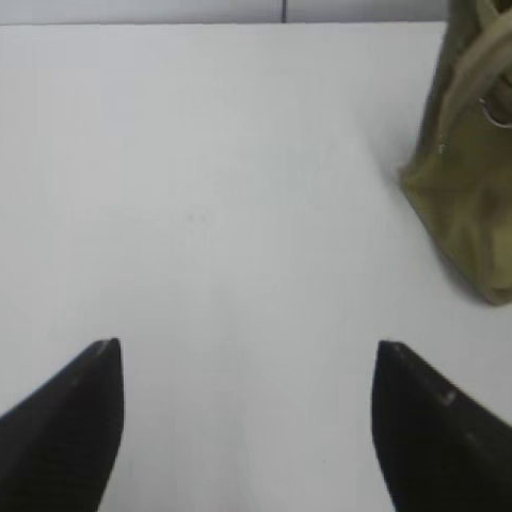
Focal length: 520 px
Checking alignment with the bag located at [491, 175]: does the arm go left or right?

right

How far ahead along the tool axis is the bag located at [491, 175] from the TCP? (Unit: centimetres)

roughly 29.4 centimetres

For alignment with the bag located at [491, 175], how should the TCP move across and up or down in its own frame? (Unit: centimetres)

19.0 centimetres right, then 2.7 centimetres down

